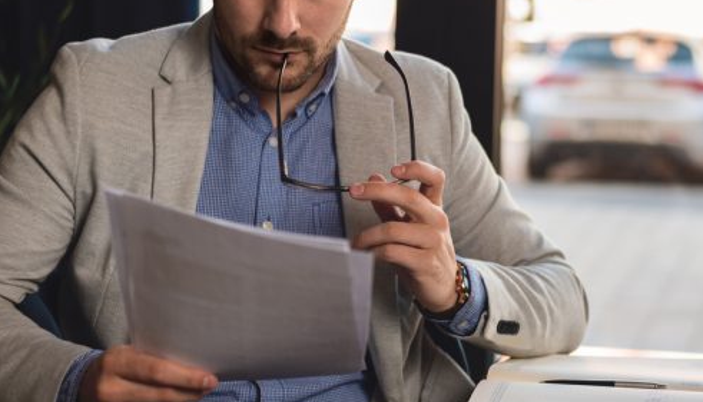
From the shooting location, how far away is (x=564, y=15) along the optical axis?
870 cm

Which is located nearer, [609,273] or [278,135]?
[278,135]

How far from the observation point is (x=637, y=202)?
821 centimetres

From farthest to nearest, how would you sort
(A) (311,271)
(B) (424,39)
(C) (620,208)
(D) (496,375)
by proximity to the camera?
(C) (620,208)
(B) (424,39)
(D) (496,375)
(A) (311,271)

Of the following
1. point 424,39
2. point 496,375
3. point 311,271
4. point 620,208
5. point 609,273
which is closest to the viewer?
point 311,271

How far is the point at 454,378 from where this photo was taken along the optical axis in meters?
1.67

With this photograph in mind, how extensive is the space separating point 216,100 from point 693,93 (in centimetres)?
704

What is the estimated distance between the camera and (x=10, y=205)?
153 centimetres

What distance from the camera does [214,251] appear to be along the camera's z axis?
106 cm

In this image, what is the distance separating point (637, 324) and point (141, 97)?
3822mm

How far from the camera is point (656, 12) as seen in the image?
8.99m

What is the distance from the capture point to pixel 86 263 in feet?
5.11

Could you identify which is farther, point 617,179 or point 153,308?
point 617,179

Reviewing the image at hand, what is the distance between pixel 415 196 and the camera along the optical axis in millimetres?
1382

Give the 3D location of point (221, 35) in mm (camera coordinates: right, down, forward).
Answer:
(-170, -217, 1629)

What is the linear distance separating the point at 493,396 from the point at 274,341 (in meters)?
0.37

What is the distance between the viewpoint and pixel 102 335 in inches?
61.6

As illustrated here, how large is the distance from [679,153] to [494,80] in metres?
6.64

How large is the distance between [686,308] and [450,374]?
3956 mm

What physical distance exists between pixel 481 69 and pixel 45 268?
104cm

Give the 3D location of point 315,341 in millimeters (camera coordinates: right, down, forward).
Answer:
(-32, 125, 1108)

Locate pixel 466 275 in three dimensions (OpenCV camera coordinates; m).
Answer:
(0.14, 0.09, 1.51)
